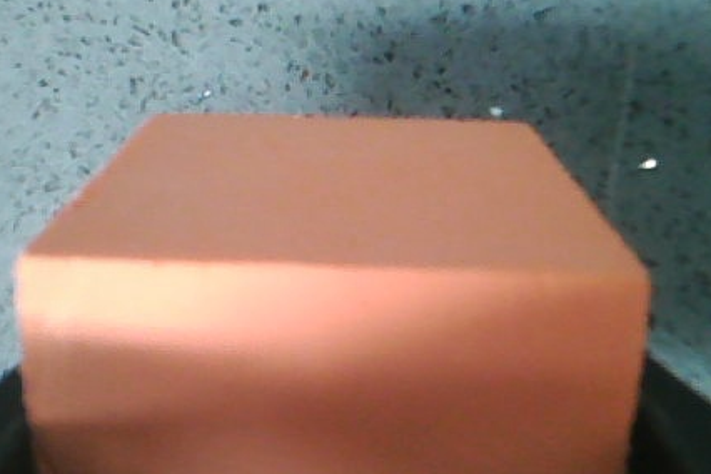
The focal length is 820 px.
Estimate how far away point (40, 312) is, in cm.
7.9
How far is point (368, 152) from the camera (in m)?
0.110
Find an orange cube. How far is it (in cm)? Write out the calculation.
Location: (354, 336)
Edge pixels: (22, 334), (645, 334)
Apparent size = 645 - 22 = 623 px
Real size ≈ 5.9 cm
Distance = focal length * real size / apparent size = 820 * 5.9 / 623 = 7.8 cm
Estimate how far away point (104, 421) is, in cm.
8.1
